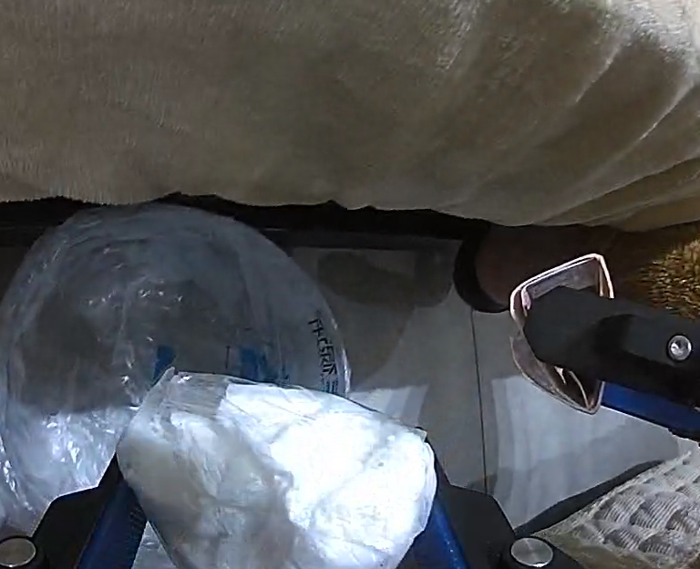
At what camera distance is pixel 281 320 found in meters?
0.42

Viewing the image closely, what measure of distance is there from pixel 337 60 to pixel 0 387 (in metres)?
0.28

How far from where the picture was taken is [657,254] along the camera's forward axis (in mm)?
330

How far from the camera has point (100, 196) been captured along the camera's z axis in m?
0.17

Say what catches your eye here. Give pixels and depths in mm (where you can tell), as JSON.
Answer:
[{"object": "crumpled white plastic wrapper", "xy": [283, 502], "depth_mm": 81}, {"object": "crushed clear plastic bottle", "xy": [138, 337]}]

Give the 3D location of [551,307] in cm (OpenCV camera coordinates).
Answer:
(4.8, 0.5, 12.8)

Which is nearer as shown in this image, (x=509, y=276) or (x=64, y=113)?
(x=64, y=113)

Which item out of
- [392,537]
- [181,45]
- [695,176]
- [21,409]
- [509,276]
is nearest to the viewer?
[392,537]

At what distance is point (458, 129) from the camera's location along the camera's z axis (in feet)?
0.53

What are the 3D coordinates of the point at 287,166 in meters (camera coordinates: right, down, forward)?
(-0.019, -0.038, 0.176)

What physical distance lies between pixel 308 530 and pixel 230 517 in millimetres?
14

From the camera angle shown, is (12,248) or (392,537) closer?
(392,537)

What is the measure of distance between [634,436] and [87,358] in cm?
76.2

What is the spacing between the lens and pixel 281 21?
10.6 centimetres

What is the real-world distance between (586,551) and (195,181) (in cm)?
48.8

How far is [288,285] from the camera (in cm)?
38.9

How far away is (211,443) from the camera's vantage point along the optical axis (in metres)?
0.09

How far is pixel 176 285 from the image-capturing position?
454mm
